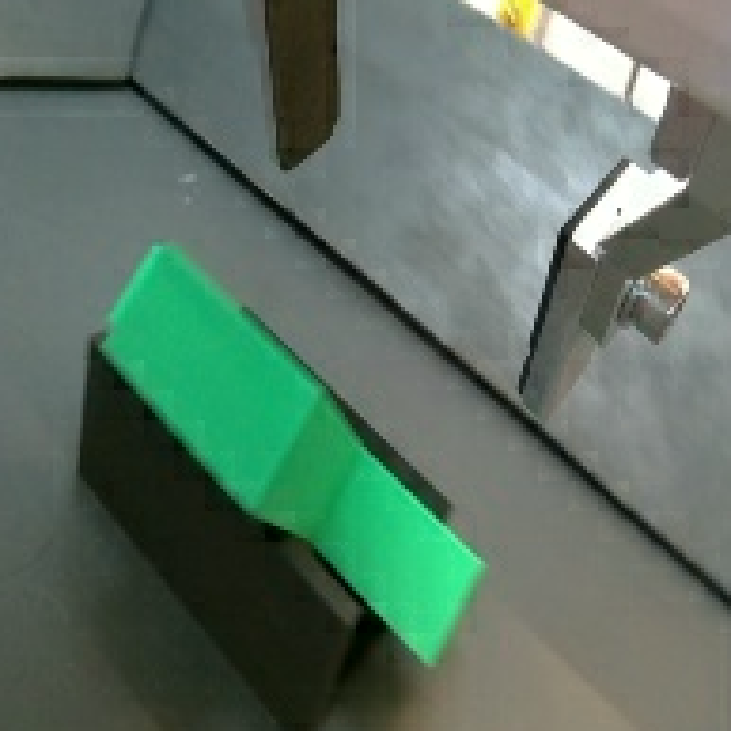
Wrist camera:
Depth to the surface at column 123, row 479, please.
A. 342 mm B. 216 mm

B

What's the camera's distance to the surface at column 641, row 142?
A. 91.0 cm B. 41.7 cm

B

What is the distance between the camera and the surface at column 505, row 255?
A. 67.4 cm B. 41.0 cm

B

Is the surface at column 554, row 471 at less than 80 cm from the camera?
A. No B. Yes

B

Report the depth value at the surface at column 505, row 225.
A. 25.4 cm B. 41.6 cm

B

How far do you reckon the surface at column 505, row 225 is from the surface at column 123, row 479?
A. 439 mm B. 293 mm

B

